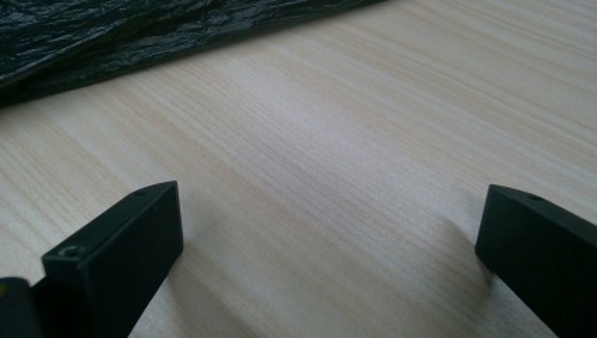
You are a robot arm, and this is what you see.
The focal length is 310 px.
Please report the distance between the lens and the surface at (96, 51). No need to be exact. About 0.15 metres
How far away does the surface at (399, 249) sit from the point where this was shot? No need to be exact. About 0.12 metres
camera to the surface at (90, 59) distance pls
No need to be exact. About 0.15 metres
